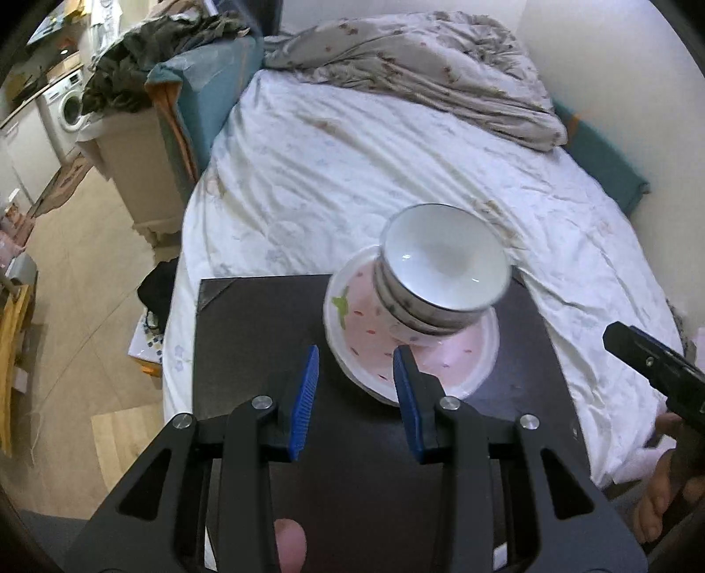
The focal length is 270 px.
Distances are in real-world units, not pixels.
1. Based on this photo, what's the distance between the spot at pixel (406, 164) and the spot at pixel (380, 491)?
Approximately 0.533 metres.
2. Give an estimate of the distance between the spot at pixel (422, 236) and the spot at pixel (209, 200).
Approximately 0.322 metres.
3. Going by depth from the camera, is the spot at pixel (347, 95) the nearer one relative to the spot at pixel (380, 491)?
No.
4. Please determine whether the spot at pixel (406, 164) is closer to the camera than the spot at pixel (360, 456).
No.
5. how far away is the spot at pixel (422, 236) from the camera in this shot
Approximately 0.232 metres.
